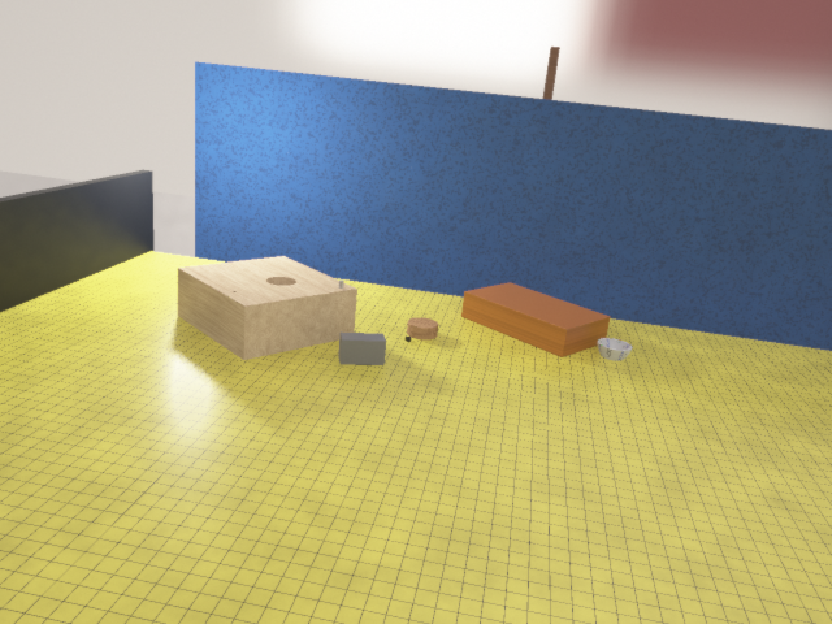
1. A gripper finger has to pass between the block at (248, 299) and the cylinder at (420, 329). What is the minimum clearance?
Roughly 9 cm.
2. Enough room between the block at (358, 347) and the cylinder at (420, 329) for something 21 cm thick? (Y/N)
N.
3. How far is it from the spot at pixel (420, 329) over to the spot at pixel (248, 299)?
Roughly 28 cm.
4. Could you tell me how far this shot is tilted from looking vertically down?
Roughly 72 degrees.
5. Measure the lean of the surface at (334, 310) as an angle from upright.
Roughly 0 degrees.
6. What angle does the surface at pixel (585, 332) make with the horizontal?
Roughly 89 degrees.
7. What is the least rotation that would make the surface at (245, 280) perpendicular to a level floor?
Roughly 90 degrees.
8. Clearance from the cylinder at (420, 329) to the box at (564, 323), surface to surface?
Roughly 10 cm.
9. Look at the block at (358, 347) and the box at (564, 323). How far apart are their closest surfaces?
Roughly 25 cm.
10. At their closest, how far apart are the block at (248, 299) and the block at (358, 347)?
Roughly 5 cm.
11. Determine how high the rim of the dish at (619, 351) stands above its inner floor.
Roughly 2 cm.
